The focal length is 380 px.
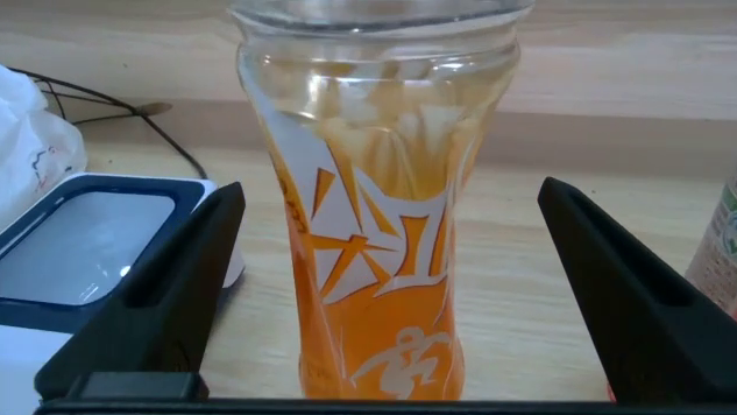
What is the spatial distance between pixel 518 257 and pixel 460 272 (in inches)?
1.70

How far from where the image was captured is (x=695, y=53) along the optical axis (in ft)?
1.24

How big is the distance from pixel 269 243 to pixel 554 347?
188 mm

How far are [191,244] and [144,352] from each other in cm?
3.2

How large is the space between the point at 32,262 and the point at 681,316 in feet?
0.76

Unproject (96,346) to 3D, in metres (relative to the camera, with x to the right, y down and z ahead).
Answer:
(-0.048, 0.024, 0.065)

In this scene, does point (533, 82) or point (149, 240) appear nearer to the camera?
point (149, 240)

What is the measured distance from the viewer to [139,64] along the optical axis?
512 millimetres

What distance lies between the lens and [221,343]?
0.665 feet

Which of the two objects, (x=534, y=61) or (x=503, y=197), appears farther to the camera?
(x=534, y=61)

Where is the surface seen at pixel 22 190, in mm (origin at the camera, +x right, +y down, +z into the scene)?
(-246, -12, 267)

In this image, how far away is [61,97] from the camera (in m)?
0.53

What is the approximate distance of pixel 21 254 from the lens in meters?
0.17

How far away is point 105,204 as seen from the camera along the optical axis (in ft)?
0.64

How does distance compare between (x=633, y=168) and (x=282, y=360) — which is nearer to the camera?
(x=282, y=360)

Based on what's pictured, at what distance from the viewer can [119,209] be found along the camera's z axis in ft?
0.63

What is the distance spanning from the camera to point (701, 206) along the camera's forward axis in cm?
29.5

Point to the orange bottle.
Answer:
(377, 220)
